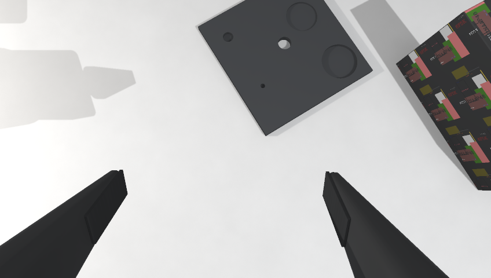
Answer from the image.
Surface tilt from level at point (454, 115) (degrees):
90°
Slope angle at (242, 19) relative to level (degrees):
0°
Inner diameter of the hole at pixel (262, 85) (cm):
0.6 cm
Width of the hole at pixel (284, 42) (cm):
1.7 cm
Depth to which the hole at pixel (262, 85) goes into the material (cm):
0.6 cm
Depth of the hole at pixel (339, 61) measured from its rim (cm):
0.5 cm
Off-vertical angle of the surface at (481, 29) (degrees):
89°
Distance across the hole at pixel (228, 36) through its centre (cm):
1.3 cm
